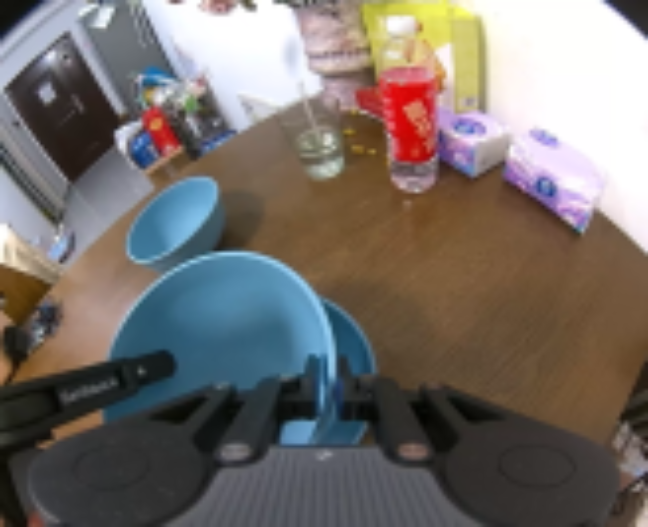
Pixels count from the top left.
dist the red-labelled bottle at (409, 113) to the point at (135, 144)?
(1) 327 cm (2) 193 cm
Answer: 2
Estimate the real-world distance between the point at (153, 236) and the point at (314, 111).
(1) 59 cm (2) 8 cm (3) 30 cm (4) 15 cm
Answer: 3
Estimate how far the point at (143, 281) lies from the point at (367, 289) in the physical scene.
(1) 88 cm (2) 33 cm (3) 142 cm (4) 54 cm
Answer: 2
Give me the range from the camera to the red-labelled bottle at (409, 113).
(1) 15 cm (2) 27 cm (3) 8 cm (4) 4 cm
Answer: 2
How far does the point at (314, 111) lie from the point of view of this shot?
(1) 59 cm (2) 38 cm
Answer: 2
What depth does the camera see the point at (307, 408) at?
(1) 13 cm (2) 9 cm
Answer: 2
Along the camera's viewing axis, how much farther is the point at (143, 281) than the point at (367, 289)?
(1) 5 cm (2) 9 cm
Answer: 2
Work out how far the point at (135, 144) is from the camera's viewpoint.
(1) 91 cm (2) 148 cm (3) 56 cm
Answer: 2
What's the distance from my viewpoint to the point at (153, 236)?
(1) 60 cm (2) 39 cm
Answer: 2
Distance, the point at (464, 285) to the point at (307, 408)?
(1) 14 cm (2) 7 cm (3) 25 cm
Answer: 3
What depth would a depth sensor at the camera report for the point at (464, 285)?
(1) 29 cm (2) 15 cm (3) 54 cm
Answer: 1
